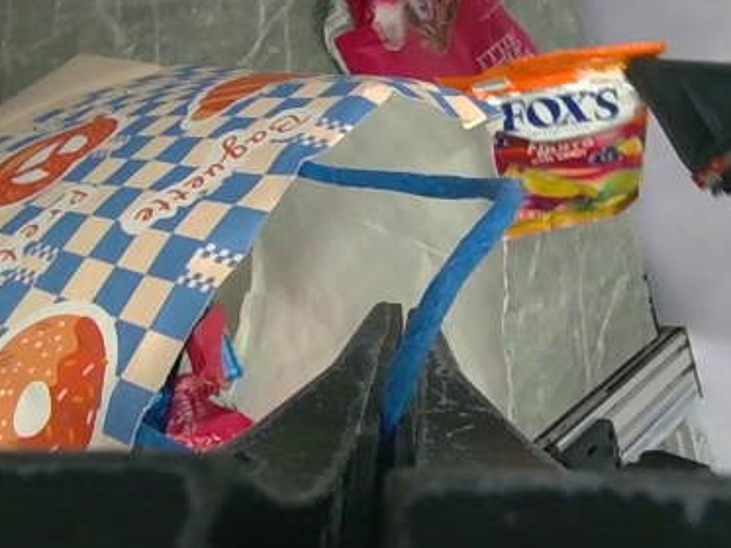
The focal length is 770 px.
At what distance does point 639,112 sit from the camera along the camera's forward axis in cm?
46.3

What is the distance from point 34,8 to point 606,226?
57.8cm

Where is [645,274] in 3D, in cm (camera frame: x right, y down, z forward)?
(33.8, 0.1, 89.9)

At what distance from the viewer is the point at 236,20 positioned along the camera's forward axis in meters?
0.524

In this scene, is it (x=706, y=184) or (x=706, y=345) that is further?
(x=706, y=345)

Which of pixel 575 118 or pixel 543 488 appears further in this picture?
pixel 575 118

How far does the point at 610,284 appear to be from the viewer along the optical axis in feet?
2.626

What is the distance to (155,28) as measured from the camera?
0.488 m

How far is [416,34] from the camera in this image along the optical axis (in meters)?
0.549

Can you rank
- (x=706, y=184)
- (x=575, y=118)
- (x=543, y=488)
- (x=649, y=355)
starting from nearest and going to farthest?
(x=543, y=488) < (x=706, y=184) < (x=575, y=118) < (x=649, y=355)

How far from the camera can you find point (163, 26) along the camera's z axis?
0.492m

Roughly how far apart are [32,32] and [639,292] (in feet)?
2.142

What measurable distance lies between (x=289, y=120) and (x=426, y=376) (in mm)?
129

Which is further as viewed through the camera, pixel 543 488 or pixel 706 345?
pixel 706 345

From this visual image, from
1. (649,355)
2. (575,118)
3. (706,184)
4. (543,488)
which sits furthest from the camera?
(649,355)

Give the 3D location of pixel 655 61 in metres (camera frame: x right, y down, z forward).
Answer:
(0.170, -0.125, 0.429)

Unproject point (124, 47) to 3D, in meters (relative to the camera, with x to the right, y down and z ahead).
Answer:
(-0.146, -0.138, 0.475)

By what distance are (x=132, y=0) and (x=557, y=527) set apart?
1.655ft

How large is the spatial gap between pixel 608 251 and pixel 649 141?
14.6 cm

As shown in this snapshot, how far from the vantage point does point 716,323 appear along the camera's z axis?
0.859 meters

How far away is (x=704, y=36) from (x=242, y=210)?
711mm

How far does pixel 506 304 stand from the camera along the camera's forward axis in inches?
27.06

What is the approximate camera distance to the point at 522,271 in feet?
2.318
